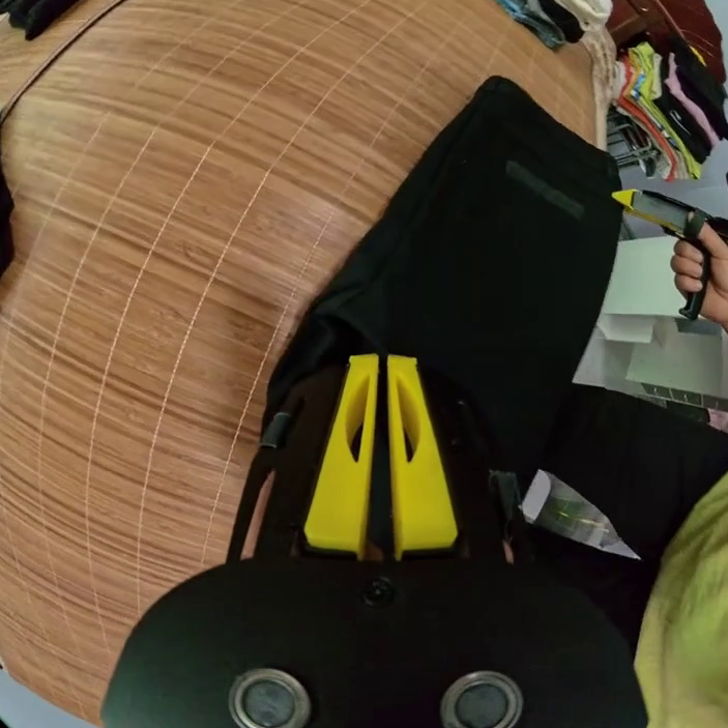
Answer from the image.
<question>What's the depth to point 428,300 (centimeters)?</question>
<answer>24.9 cm</answer>
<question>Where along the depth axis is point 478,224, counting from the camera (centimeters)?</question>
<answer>25.6 cm</answer>
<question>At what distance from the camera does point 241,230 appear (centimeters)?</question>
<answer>20.2 cm</answer>
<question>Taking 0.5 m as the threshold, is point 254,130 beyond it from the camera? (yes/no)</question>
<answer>no</answer>
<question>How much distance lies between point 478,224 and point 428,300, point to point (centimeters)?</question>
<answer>10.1 cm</answer>
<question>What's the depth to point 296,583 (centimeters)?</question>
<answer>4.7 cm</answer>
